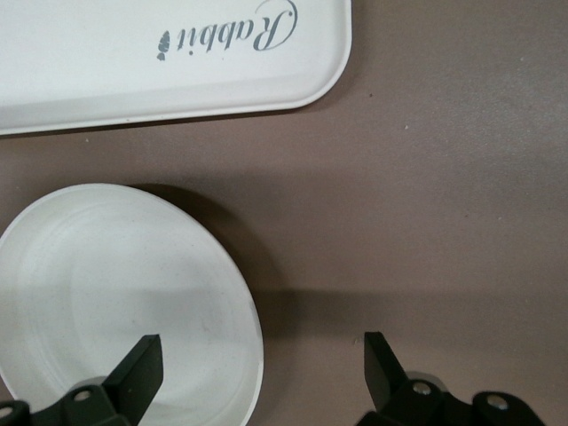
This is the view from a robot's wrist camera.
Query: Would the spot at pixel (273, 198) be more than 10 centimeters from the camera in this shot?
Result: Yes.
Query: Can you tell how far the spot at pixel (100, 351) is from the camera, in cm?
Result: 24.9 centimeters.
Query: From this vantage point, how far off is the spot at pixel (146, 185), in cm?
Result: 22.5 centimeters.
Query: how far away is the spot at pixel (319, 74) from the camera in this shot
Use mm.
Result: 190 millimeters.
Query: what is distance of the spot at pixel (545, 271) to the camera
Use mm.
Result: 184 millimeters.
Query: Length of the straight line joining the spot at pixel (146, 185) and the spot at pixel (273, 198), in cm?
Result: 8.6 centimeters.
